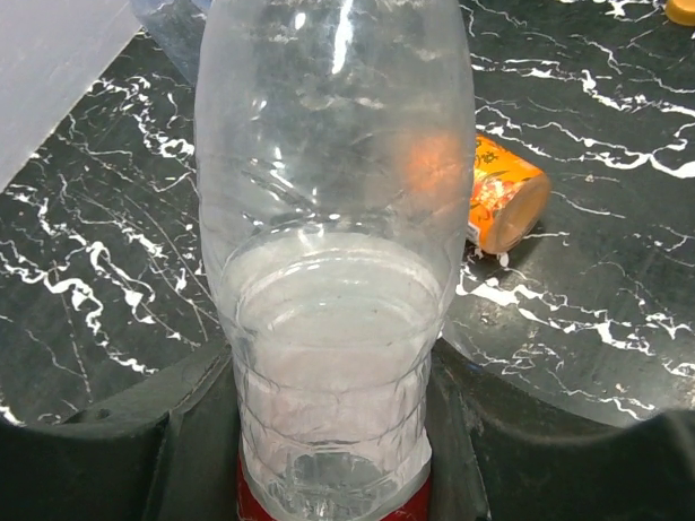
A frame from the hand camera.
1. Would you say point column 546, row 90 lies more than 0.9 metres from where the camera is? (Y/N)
N.
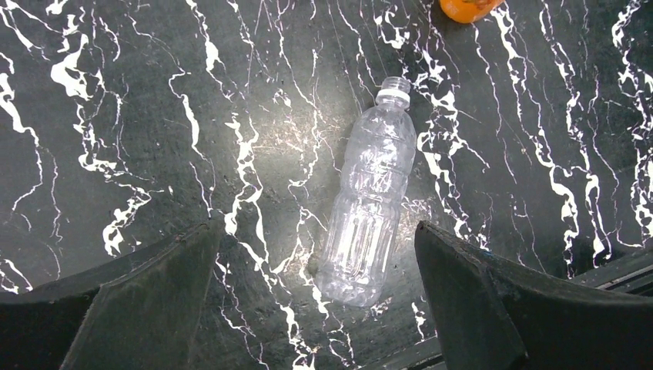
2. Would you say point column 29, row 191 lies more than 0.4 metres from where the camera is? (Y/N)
N.
